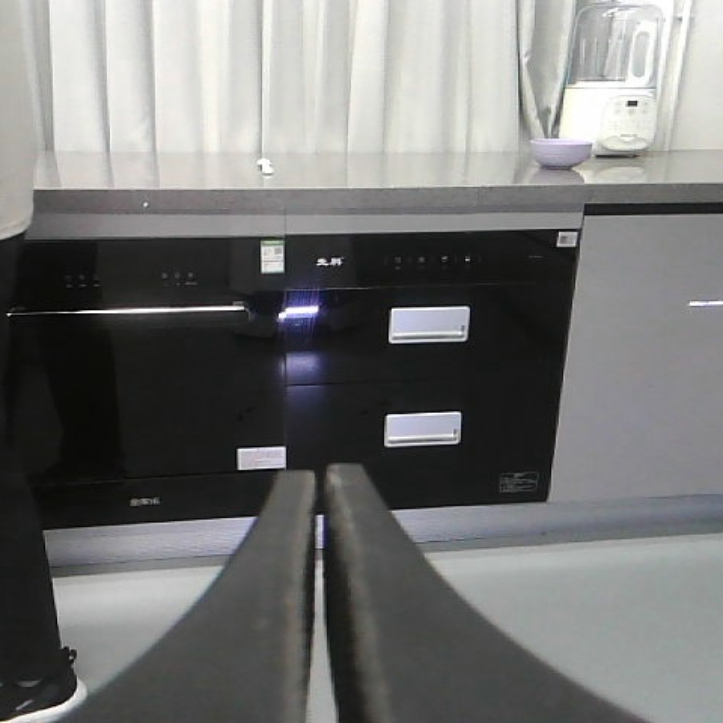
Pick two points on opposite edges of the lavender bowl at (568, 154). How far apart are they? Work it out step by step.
Real span ≈ 12.1 cm
Opposite edges: (532, 154), (591, 154)
Span in the image = 591 - 532 = 59 px
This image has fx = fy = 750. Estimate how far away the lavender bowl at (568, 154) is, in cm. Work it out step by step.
Depth = focal length × real span / span in the image = 750 × 12.1 / 59 = 153.8 cm
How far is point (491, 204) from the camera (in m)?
1.430
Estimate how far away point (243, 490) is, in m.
1.591
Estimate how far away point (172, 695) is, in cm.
6.2
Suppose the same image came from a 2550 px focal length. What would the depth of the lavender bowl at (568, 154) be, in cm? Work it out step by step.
Depth = focal length × real span / span in the image = 2550 × 12.1 / 59 = 523.0 cm
